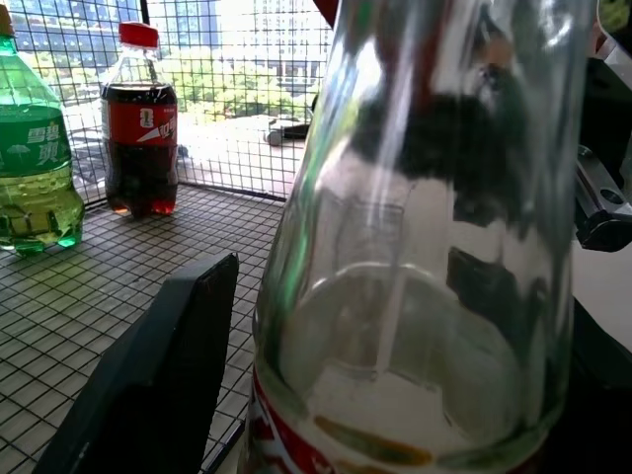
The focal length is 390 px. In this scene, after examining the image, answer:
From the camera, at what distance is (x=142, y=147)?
0.333m

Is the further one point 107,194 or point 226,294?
point 107,194

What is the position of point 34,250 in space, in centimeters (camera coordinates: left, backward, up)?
(21.2, -29.0, -0.9)

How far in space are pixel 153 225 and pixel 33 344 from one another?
15.8 centimetres

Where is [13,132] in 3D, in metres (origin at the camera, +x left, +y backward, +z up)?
(0.193, -0.246, 0.067)

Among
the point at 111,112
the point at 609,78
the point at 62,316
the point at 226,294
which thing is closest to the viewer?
the point at 226,294

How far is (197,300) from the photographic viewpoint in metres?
0.072

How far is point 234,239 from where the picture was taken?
330 millimetres

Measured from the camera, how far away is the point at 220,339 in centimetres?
7.5

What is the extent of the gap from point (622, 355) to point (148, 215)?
375 millimetres

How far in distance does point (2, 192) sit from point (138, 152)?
0.105m

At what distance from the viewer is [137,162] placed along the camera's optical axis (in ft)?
1.110

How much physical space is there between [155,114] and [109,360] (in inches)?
12.26

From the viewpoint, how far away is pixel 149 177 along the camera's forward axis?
349mm

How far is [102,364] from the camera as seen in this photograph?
0.061m

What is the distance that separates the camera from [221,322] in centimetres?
7.8

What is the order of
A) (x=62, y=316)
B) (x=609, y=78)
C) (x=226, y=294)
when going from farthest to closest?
1. (x=62, y=316)
2. (x=609, y=78)
3. (x=226, y=294)

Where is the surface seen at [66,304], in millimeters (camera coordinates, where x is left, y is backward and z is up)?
(156, -241, -42)

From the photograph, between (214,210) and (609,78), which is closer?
(609,78)

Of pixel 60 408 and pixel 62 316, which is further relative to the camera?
pixel 62 316

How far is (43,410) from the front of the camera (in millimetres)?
171

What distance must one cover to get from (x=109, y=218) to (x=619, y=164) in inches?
14.62
